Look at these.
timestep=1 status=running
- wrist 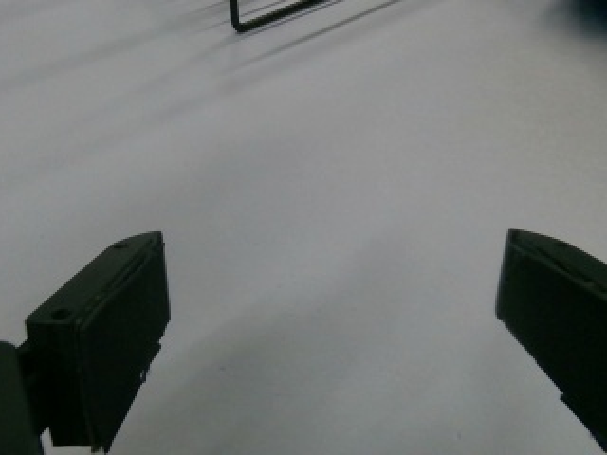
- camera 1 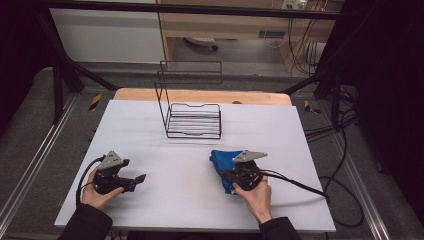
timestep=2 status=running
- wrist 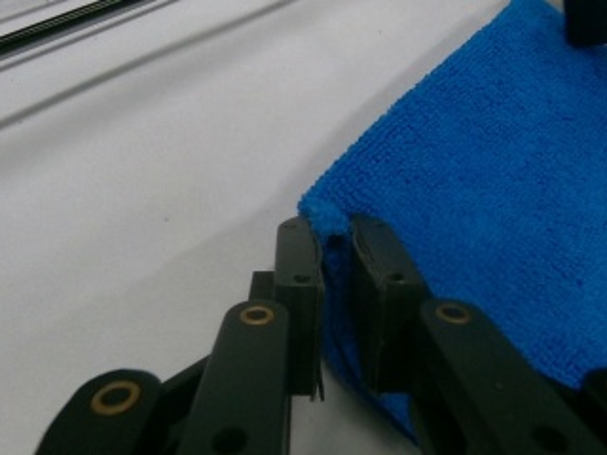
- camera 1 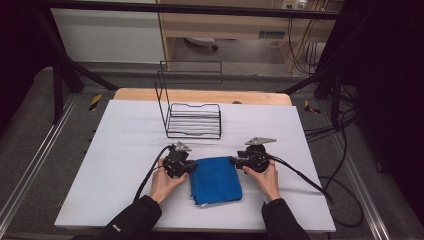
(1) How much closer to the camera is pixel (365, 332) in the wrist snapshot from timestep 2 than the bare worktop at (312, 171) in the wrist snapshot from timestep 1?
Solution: 9.1 cm
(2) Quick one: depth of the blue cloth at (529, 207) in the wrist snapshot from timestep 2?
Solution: 10.8 cm
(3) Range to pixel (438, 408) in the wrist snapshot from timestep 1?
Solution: 12.1 cm
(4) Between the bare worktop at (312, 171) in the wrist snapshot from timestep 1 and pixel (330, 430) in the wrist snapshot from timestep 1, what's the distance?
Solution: 9.7 cm
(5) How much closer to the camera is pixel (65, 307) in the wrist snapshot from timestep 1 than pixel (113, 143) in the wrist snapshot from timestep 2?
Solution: 5.5 cm
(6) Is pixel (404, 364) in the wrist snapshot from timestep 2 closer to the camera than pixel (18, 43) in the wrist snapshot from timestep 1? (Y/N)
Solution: Y
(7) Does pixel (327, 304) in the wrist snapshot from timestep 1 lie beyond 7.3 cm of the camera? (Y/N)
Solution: Y
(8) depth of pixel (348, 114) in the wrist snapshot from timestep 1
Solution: 19.1 cm
